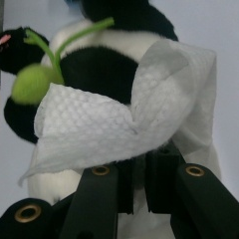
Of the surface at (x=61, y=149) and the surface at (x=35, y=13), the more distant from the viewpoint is the surface at (x=35, y=13).
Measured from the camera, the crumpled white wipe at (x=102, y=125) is 8.9 cm away.
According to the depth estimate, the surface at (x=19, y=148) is 22.9 cm from the camera.
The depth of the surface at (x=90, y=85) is 13.2 cm.
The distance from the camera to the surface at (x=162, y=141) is 8.3 cm.
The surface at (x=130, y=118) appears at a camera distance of 9.0 cm.
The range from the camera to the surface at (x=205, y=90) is 9.6 cm.
